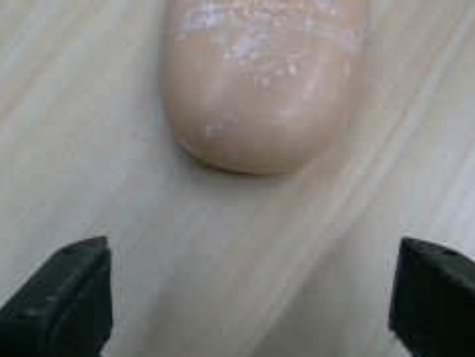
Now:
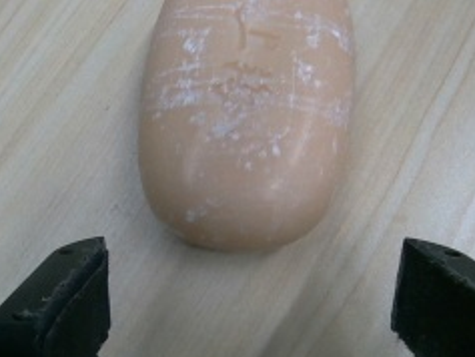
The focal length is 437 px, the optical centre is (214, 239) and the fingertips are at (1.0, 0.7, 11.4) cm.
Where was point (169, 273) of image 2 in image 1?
[183, 195]
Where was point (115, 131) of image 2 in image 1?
[136, 64]
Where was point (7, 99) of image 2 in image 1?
[33, 31]
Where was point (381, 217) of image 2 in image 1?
[388, 155]
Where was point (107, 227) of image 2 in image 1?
[125, 152]
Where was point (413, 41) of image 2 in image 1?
out of view
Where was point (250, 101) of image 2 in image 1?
[269, 23]
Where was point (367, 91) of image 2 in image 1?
[380, 36]
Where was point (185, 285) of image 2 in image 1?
[198, 205]
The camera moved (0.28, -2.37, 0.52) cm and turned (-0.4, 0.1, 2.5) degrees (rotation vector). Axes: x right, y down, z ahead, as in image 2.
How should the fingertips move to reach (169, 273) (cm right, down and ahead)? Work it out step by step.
Same point in image 1: (183, 195)
Lens distortion: small
Without the rotation = (183, 195) rotated by (0.4, -0.1, -2.5) degrees = (180, 193)
Shift in y = 193 - 273 = -80 px
Pixels from centre = 193 - 239 = -46 px
Depth = (focal length · move down - pixels from centre · move ahead) / shift = (437 · (-2.37) - (-46) · 0.52) / (-80) = (-1035.69 - (-23.92)) / (-80) = -1011.77 / (-80) = 12.6 cm
Right of the camera = (x - centre x) · depth / focal length = (169 - 214) · 12.6 / 437 = -1.3 cm
Down from the camera = (y - centre y) · depth / focal length = (273 - 239) · 12.6 / 437 = 1.0 cm
From the fingertips = (right, down, depth) - fingertips = (-1.3, 1.0, 12.6) - (1.0, 0.7, 11.4) = (-2.3, 0.3, 1.2) cm
Would the fingertips close on that exact spot? maybe
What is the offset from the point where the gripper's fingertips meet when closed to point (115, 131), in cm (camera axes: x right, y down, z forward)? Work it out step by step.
Same point in image 1: (136, 64)
Lens distortion: small
Without the rotation = (136, 64) rotated by (0.4, -0.1, -2.5) degrees = (127, 64)
Shift in y = 64 - 131 = -67 px
Pixels from centre = 64 - 239 = -175 px
Depth = (focal length · move down - pixels from centre · move ahead) / shift = (437 · (-2.37) - (-175) · 0.52) / (-67) = (-1035.69 - (-91)) / (-67) = -944.69 / (-67) = 14.1 cm
Right of the camera = (x - centre x) · depth / focal length = (115 - 214) · 14.1 / 437 = -3.2 cm
Down from the camera = (y - centre y) · depth / focal length = (131 - 239) · 14.1 / 437 = -3.5 cm
From the fingertips = (right, down, depth) - fingertips = (-3.2, -3.5, 14.1) - (1.0, 0.7, 11.4) = (-4.2, -4.2, 2.7) cm
Would the fingertips close on that exact spot? no
